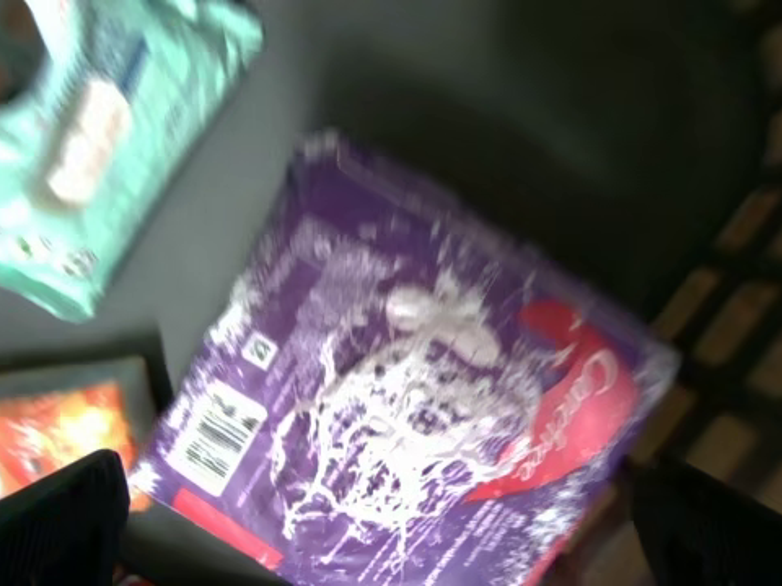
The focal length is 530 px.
1. Would telling the robot to swing its gripper rightward in the camera frame send it toward it or away from it, with respect to the printed black barcode at [227, 417]?
away from it
2. If the photo is cropped starting at the upper edge, would the printed black barcode at [227, 417] be removed before the pale green packet at [12, 186]?
no
3. If I crop the image to keep only what lies left of the gripper, will the printed black barcode at [227, 417] still be in the crop?
yes
